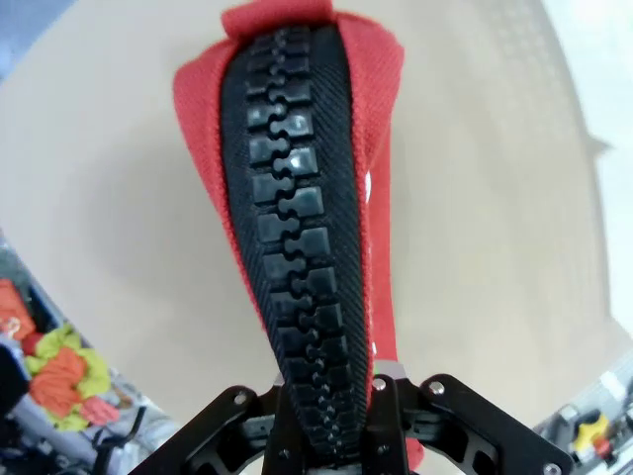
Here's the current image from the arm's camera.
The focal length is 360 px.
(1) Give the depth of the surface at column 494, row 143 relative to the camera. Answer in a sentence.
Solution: From where the picture was taken, the surface at column 494, row 143 is about 213 mm away.
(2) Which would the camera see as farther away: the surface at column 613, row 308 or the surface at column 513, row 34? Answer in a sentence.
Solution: Seen from the camera, of the surface at column 613, row 308 and the surface at column 513, row 34 the further one is the surface at column 613, row 308.
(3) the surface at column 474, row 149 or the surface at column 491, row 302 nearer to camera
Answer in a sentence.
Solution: Between the surface at column 474, row 149 and the surface at column 491, row 302, the one that comes first in depth is the surface at column 474, row 149.
